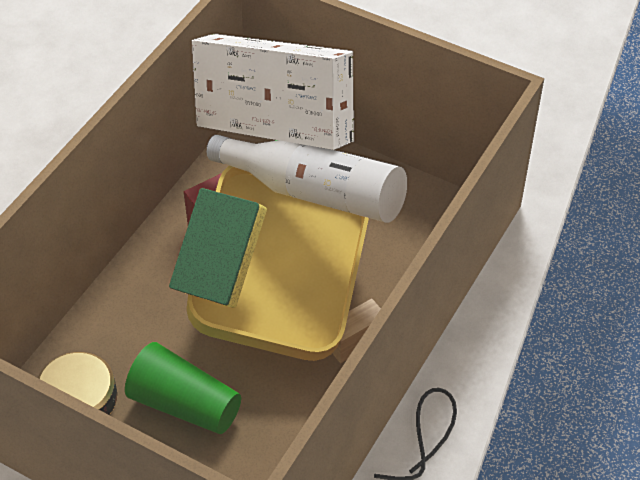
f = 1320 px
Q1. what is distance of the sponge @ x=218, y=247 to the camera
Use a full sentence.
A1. The z-distance from the camera to the sponge @ x=218, y=247 is 1.39 meters.

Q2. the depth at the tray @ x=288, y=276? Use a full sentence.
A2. In this image, the depth of the tray @ x=288, y=276 is roughly 1.47 meters.

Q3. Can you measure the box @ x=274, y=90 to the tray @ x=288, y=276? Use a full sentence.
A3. The box @ x=274, y=90 and the tray @ x=288, y=276 are 0.21 meters apart.

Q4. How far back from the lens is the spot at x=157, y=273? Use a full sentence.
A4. The distance between the lens and the spot at x=157, y=273 is 1.56 meters.

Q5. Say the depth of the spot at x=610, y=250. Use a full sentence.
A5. In this image, the depth of the spot at x=610, y=250 is roughly 2.56 meters.

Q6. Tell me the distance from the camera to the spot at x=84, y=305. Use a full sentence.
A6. The spot at x=84, y=305 is at a depth of 1.54 meters.

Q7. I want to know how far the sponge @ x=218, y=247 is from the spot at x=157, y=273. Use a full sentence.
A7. As the crow flies, the sponge @ x=218, y=247 to the spot at x=157, y=273 is 0.20 meters.

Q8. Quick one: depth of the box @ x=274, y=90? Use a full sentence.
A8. From where the picture was taken, the box @ x=274, y=90 is about 1.42 meters away.

